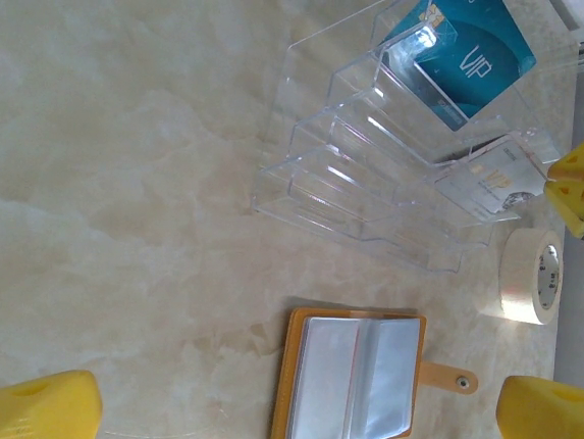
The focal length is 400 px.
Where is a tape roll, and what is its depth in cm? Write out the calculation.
Position in the image: (531, 276)
Edges: (528, 321), (534, 228)
Span in pixels = sqrt((534 - 528)**2 + (321 - 228)**2) = 93 px
Actual span ~ 11.0 cm
Distance = focal length * actual span / span in pixels = 400 * 11.0 / 93 = 47.3 cm
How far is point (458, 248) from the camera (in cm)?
40.0
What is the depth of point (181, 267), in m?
0.204
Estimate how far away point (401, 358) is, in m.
0.321
